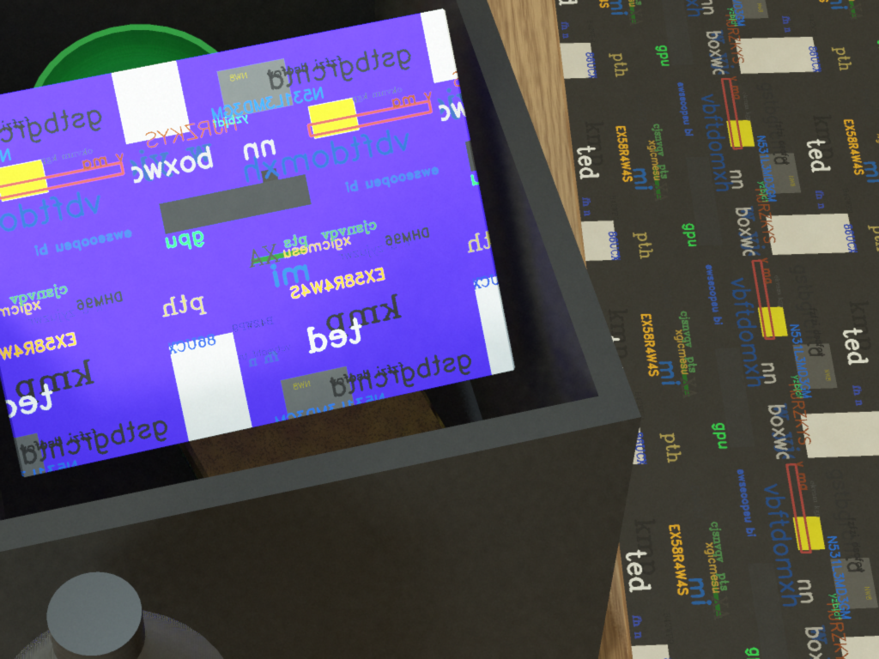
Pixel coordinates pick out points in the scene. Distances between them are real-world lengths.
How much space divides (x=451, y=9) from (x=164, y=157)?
16.3 centimetres

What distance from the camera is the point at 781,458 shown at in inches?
89.87

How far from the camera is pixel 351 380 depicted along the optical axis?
3.234 ft

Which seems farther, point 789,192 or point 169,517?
point 789,192

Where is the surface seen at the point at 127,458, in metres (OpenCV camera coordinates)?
(-0.150, 0.062, 1.158)

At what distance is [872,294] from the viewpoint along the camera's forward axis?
239.7cm

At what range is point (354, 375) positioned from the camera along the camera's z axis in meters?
0.986

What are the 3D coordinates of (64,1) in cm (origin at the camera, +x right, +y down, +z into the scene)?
(-18.5, -16.2, 118.4)

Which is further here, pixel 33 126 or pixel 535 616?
pixel 535 616

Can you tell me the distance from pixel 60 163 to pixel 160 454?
0.778 ft

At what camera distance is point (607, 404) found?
92.3cm

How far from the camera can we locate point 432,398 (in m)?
1.182

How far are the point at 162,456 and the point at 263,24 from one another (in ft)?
0.772

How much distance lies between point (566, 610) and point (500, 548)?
75mm

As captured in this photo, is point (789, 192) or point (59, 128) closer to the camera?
point (59, 128)

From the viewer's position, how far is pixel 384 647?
102.1 cm

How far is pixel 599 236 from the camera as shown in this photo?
2429 mm
